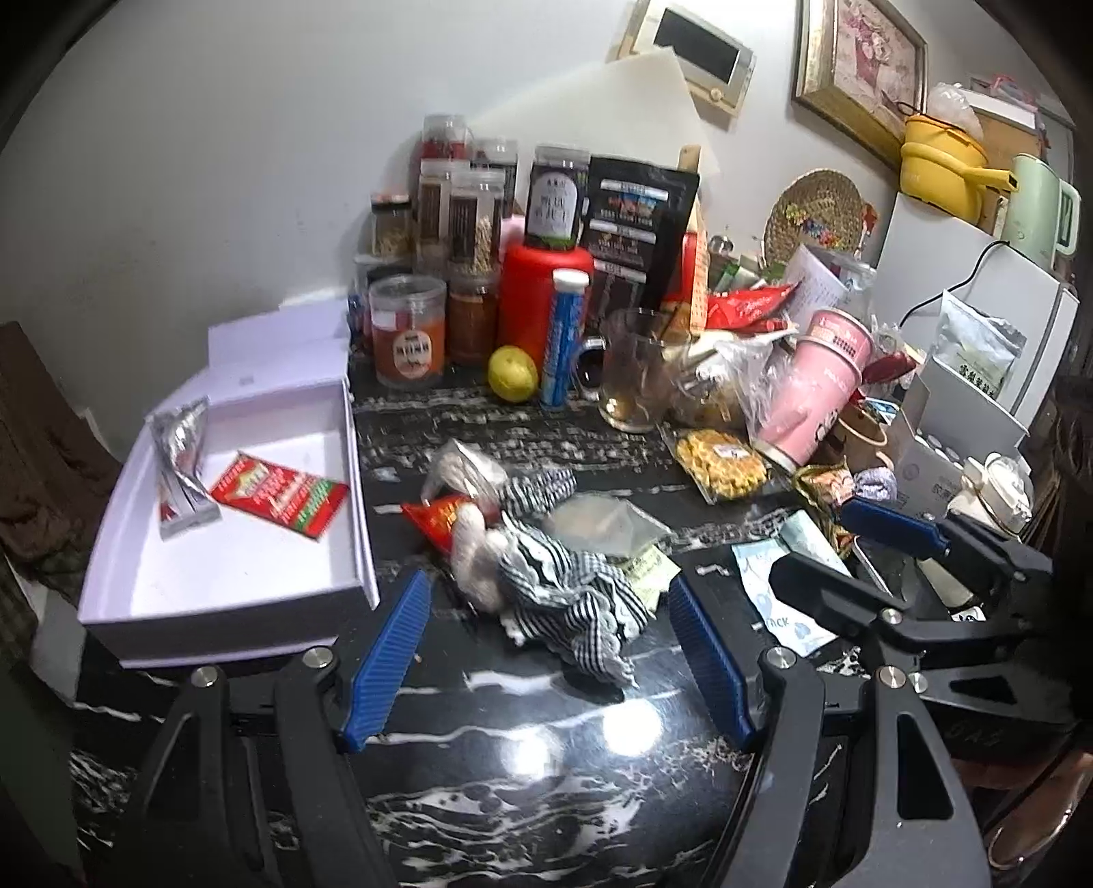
To get the white box at (x=240, y=587) out of the picture by the shortest sideways route, do I slide it left or right?
Answer: left
Suppose a hand passes sideways just in front of the lens, blocking the red packet at (x=298, y=501) later than the lemon. From which side, right or left, did it enter?
Answer: right
In a mirror-image copy of the picture, is the lemon farther left than the red packet at (x=298, y=501)?
Answer: yes
If the lemon gets picked up only if it is not farther from the camera than the red packet at (x=298, y=501), does the lemon get picked up?
Answer: no
